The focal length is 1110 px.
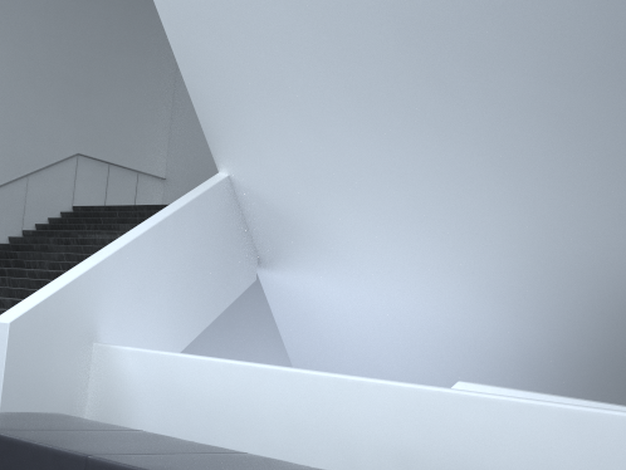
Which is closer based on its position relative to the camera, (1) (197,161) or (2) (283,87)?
(2) (283,87)

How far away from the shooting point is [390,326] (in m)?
17.0

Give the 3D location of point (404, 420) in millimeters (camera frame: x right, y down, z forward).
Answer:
(789, 1626, 10010)

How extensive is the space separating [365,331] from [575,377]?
4078mm

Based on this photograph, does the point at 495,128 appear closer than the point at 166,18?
Yes

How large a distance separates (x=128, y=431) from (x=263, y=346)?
576 inches

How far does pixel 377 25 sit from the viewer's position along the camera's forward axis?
38.8ft

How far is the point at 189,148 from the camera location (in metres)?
25.5

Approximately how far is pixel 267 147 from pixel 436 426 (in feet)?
21.5

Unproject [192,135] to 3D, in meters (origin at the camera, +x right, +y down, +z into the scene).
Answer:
(-2.76, -2.30, 25.42)

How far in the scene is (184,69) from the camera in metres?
15.4

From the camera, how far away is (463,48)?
36.7 feet

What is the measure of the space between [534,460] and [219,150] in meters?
8.55

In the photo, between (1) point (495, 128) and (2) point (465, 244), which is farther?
(2) point (465, 244)

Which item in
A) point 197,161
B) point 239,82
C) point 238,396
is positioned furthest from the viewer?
point 197,161

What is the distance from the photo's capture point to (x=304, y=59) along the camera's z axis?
13204mm

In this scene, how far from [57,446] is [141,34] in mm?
18649

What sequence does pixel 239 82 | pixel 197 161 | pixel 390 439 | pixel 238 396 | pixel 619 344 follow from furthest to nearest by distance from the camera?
pixel 197 161
pixel 239 82
pixel 619 344
pixel 238 396
pixel 390 439

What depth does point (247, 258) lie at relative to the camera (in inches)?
703

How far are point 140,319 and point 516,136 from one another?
17.8ft

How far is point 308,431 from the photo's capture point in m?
10.7

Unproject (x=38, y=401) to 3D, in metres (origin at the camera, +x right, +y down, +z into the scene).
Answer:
(-2.98, 1.81, 11.94)

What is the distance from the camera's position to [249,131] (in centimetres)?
1543
